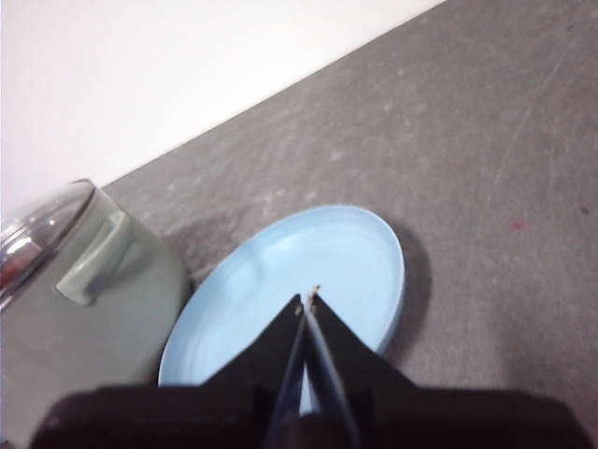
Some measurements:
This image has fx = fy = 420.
> Exercise: find the lateral displacement from the fingertips to the lid near [34, 229]. Answer in a sentence.
With respect to the gripper tips, the lateral displacement of the lid near [34, 229] is 27.5 centimetres to the left.
> Give the depth of the blue plate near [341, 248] relative to the camera. Answer in a sentence.
The distance between the lens and the blue plate is 33.8 centimetres.
> What's the approach-axis offset to the lid near [34, 229] from the fingertips? Answer in a sentence.
The approach depth from the fingertips to the lid near [34, 229] is about 28.3 centimetres.
> Which direction, left or right, aligns the end effector with the blue plate? Tell me briefly.
The blue plate is positioned to the gripper's right.
